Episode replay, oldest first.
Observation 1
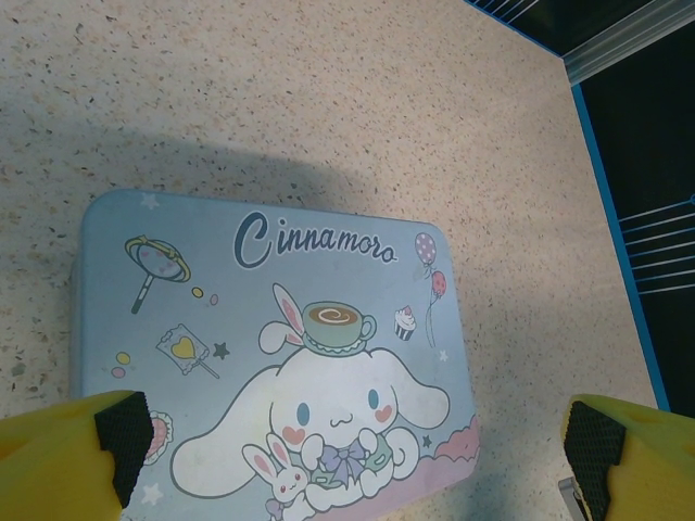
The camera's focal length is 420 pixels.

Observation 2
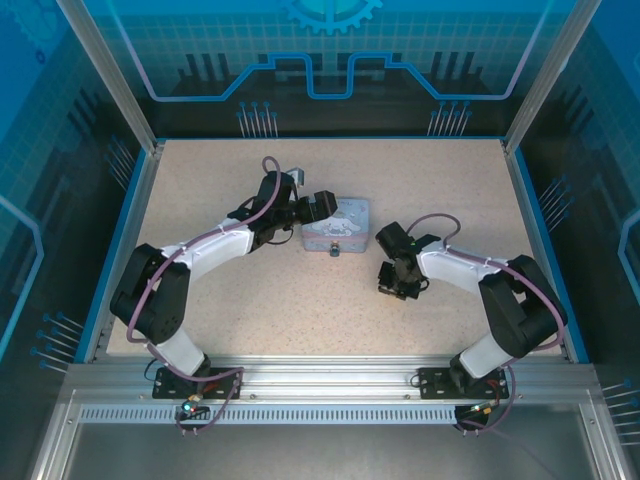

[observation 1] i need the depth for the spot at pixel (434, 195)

Maybe 0.361 meters.

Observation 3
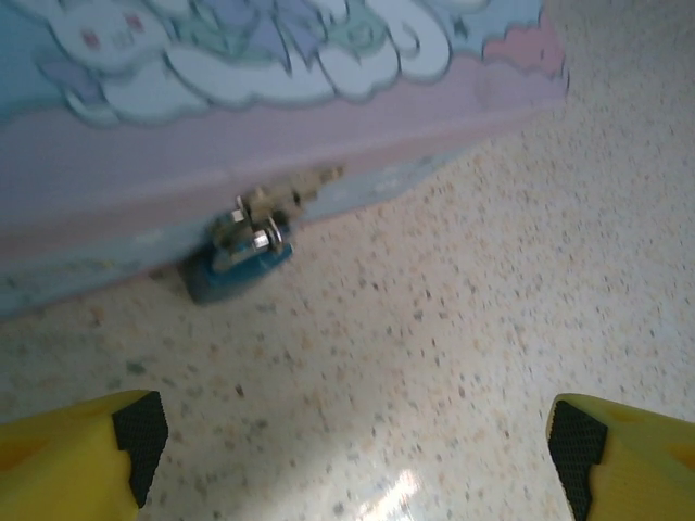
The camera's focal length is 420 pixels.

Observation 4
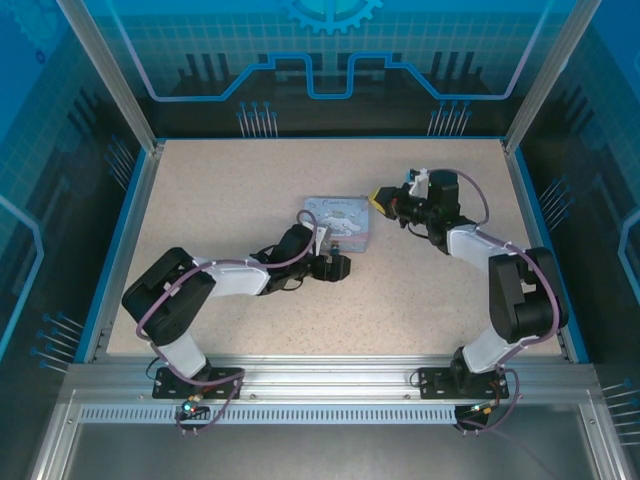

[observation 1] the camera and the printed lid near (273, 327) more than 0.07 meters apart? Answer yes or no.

Yes

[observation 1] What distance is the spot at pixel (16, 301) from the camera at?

0.175 meters.

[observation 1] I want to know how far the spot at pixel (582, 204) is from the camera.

Somewhere near 0.545 meters.

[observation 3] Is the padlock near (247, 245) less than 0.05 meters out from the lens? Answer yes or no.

No

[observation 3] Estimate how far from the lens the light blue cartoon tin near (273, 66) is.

Around 0.068 meters.

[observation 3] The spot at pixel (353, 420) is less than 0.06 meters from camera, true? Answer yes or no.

No

